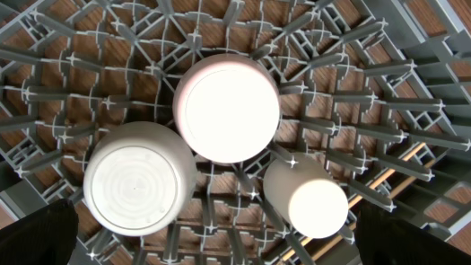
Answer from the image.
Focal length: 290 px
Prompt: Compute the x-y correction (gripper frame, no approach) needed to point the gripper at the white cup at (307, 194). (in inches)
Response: The sideways and vertical offset from the gripper's axis to the white cup at (307, 194) is 3.3 in to the right and 4.6 in down.

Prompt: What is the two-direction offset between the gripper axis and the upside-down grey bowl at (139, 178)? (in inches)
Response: It's 2.9 in to the left and 4.2 in down in the gripper's frame.

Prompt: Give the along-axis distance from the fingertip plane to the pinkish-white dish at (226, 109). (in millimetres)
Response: 179 mm along the approach axis.

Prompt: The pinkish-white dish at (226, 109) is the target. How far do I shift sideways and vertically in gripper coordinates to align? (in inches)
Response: The alignment correction needed for the pinkish-white dish at (226, 109) in gripper coordinates is 0.3 in to the right and 1.8 in down.

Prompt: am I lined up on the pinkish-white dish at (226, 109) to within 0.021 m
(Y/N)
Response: N

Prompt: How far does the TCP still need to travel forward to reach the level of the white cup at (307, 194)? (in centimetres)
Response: 14.0 cm in the pointing direction.

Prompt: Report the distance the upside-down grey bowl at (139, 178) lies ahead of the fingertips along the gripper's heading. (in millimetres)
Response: I'd say 151 mm.

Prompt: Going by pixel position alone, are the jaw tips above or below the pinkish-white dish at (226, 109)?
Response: The jaw tips appear below the pinkish-white dish at (226, 109) in the frame.

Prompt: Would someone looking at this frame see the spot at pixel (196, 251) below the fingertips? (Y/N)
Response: Y.

